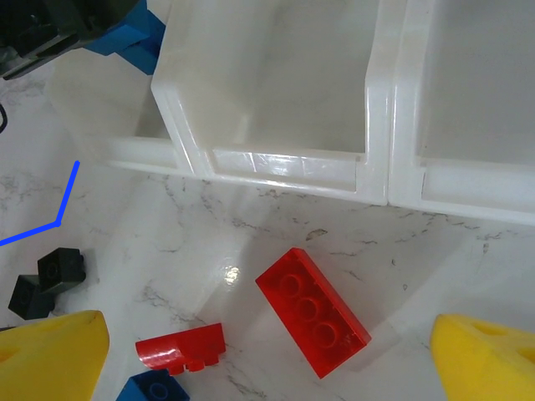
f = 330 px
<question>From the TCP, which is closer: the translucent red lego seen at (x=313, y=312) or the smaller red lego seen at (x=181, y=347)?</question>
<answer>translucent red lego</answer>
